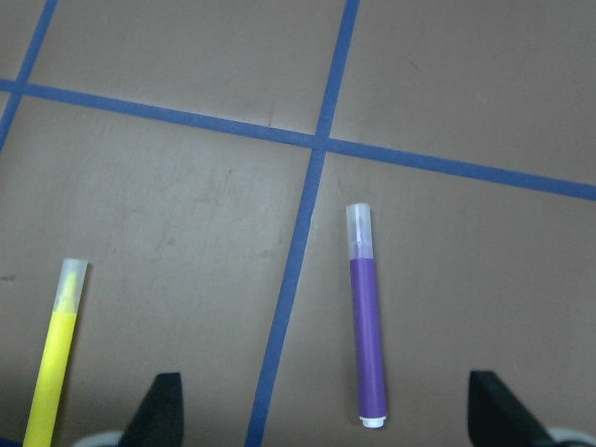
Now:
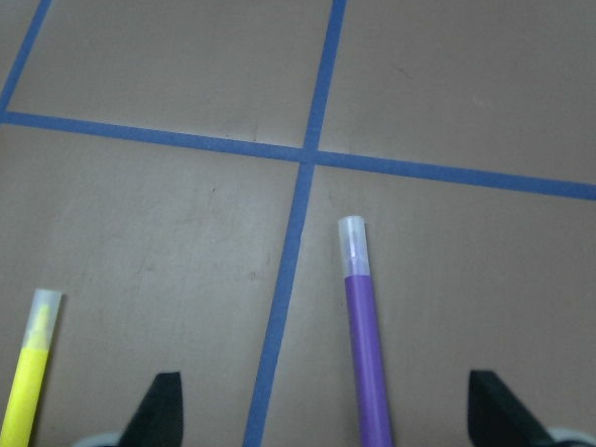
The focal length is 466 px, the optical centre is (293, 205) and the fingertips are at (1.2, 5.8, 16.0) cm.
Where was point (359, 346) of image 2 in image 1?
[361, 323]
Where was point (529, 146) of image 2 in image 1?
[526, 144]
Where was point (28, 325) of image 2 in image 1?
[58, 291]
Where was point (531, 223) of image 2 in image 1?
[522, 217]
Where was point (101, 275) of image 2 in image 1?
[124, 247]
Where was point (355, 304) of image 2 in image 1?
[359, 284]
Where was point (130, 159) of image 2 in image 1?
[150, 138]
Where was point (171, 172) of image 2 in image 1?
[190, 151]
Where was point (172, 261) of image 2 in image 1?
[191, 237]
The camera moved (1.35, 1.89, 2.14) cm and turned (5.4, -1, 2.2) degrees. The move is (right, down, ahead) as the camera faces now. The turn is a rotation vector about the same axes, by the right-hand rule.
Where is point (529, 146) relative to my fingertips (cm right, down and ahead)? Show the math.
Match in image 1: (526, 144)
Lens distortion: small
With the camera's turn undone = (526, 144) rotated by (-5.4, 1, -2.2) degrees = (532, 179)
Parallax in y = 179 - 146 = 33 px
Pixels from centre = 179 - 205 = -26 px
Depth = (focal length * move down - pixels from centre * move ahead) / parallax = (466 * 1.89 - (-26) * 2.14) / 33 = (880.74 - (-55.64)) / 33 = 936.38 / 33 = 28.4 cm
Right of the camera = (x - centre x) * depth / focal length = (529 - 293) * 28.4 / 466 = 14.4 cm
Down from the camera = (y - centre y) * depth / focal length = (146 - 205) * 28.4 / 466 = -3.6 cm
Offset = (right, down, depth) - fingertips = (14.4, -3.6, 28.4) - (1.2, 5.8, 16.0) = (13.2, -9.4, 12.4) cm
If I closed now, would that point be between the fingertips? no
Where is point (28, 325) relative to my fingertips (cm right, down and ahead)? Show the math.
Match in image 1: (58, 291)
Lens distortion: small
With the camera's turn undone = (58, 291) rotated by (-5.4, 1, -2.2) degrees = (67, 345)
Parallax in x = 67 - 28 = 39 px
Pixels from centre = 67 - 293 = -226 px
Depth = (focal length * move right - pixels from centre * move ahead) / parallax = (466 * 1.35 - (-226) * 2.14) / 39 = (629.1 - (-483.64)) / 39 = 1112.74 / 39 = 28.5 cm
Right of the camera = (x - centre x) * depth / focal length = (28 - 293) * 28.5 / 466 = -16.2 cm
Down from the camera = (y - centre y) * depth / focal length = (325 - 205) * 28.5 / 466 = 7.3 cm
Offset = (right, down, depth) - fingertips = (-16.2, 7.3, 28.5) - (1.2, 5.8, 16.0) = (-17.4, 1.5, 12.5) cm
If I closed now, would that point be between the fingertips? no
